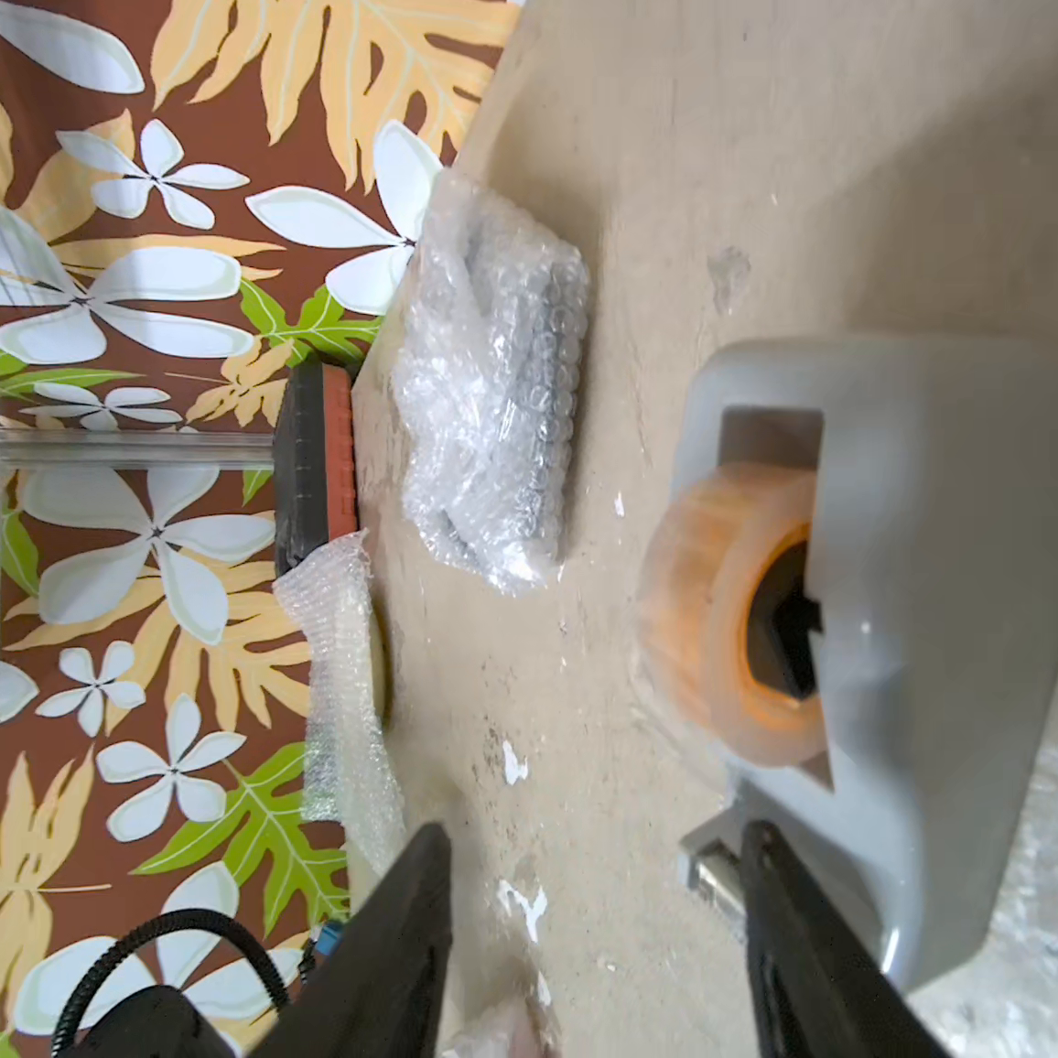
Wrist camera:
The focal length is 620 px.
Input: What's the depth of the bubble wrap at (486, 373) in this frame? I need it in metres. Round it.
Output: Roughly 0.23 metres.
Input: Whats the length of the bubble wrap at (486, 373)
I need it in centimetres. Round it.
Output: I'd say 16 centimetres.
